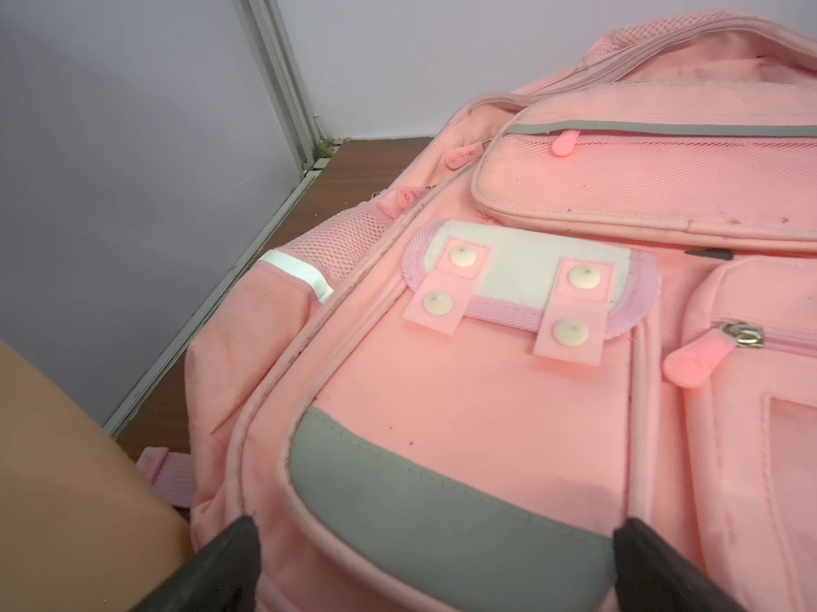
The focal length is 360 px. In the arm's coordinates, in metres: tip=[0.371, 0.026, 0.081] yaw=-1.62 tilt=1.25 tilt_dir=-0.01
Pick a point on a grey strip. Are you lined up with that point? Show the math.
Grey strip: pixel (484, 555)
Where the gripper would land if it went straight down: (439, 525)
Error right in the image ≈ 0.013 m
Error up in the image ≈ -0.007 m
Image right, in the arm's axes = (cos(yaw), sin(yaw)) = (cos(-1.62), sin(-1.62)) = (-0.049, -0.999)
Image up, in the arm's axes = (-sin(yaw), cos(yaw)) = (0.999, -0.049)
Move = error right × image right + error up × image up = 0.013 × (-0.049, -0.999) + (-0.007) × (0.999, -0.049) = (-0.008, -0.013) m
Target = tip + move = (0.371, 0.026) + (-0.008, -0.013) = (0.363, 0.013) m
Distance to move = √((-0.008)² + (-0.013)²) = 0.015 m
Lined up (within 0.02 m)? 0.015 < 0.02, so yes
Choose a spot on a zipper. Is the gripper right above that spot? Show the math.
Zipper: pixel (689, 365)
Where the gripper would land if it went straight down: (439, 525)
Error right in the image ≈ 0.090 m
Error up in the image ≈ 0.042 m
Image right, in the arm's axes = (cos(yaw), sin(yaw)) = (cos(-1.62), sin(-1.62)) = (-0.049, -0.999)
Image up, in the arm's axes = (-sin(yaw), cos(yaw)) = (0.999, -0.049)
Move = error right × image right + error up × image up = 0.090 × (-0.049, -0.999) + 0.042 × (0.999, -0.049) = (0.038, -0.092) m
Target = tip + move = (0.371, 0.026) + (0.038, -0.092) = (0.409, -0.066) m
Distance to move = √(0.038² + (-0.092)²) = 0.100 m
Lined up (within 0.02 m)? 0.100 ≥ 0.02, so no
